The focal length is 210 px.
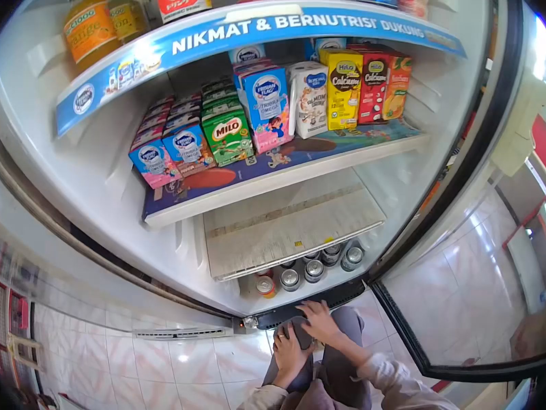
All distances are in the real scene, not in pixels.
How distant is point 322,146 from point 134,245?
0.289m

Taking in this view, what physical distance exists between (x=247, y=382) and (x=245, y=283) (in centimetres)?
62.8

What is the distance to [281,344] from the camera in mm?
474

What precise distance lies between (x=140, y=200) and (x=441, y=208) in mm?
506

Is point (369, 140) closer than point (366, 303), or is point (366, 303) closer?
point (369, 140)

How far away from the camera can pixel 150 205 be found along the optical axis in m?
0.256

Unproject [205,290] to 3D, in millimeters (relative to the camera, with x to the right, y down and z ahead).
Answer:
(-150, 189, 420)

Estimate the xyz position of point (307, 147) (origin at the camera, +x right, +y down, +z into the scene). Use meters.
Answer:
(0.048, -0.080, 0.280)

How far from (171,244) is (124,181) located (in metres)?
0.147

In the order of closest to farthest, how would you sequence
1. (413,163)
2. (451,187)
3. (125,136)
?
(125,136)
(451,187)
(413,163)

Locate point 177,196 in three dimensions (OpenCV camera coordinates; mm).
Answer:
(-126, -11, 256)

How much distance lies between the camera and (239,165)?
276mm

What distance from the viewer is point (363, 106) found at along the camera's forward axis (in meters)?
0.279

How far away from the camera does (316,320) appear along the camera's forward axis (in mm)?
473

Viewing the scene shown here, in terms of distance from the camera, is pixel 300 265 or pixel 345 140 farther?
pixel 300 265

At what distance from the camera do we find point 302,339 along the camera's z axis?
48.2 cm

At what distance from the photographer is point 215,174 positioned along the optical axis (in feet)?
0.887

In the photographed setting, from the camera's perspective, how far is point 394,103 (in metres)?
0.281

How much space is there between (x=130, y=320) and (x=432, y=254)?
212.8 cm

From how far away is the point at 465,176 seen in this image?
0.237 m

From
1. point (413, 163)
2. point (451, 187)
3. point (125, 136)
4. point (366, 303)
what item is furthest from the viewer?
point (366, 303)

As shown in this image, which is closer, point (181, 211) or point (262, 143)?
point (181, 211)

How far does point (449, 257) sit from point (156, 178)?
1617mm
